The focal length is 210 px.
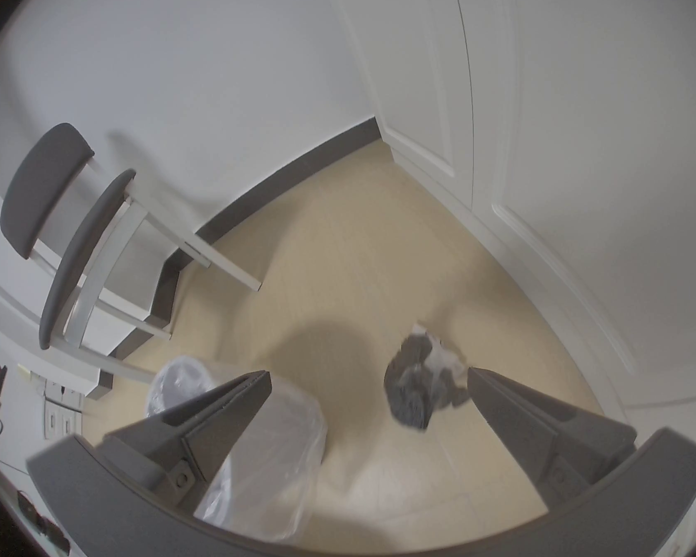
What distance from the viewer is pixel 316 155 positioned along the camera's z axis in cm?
74.3

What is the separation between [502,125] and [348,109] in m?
0.664

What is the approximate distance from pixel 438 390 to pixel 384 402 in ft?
0.497

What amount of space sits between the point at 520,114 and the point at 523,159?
5.2cm

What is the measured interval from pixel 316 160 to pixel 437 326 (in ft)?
2.386

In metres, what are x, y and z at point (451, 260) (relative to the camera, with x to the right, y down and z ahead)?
(0.215, -0.037, 0.416)

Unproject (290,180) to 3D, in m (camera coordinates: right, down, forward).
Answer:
(-0.231, -0.384, 0.789)

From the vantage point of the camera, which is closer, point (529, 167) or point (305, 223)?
point (529, 167)

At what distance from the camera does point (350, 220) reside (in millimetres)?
587

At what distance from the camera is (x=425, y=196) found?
0.525 m

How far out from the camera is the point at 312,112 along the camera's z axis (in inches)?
24.14

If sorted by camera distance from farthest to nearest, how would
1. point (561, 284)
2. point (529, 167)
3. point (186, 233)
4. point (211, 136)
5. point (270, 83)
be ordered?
point (211, 136)
point (270, 83)
point (186, 233)
point (561, 284)
point (529, 167)

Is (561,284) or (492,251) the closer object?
(561,284)

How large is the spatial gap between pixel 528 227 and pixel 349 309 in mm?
360

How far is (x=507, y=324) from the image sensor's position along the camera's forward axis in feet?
1.032

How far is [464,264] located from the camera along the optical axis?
1.312 ft

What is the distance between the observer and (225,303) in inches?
25.21

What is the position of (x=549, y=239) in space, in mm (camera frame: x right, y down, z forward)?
(241, -44, 191)

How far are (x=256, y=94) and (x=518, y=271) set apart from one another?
2.779 feet

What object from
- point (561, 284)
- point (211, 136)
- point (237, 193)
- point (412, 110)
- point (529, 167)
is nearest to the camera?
point (529, 167)

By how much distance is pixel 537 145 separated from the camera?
0.458 ft

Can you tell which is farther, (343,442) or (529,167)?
(343,442)

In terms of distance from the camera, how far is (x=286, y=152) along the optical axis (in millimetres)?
702
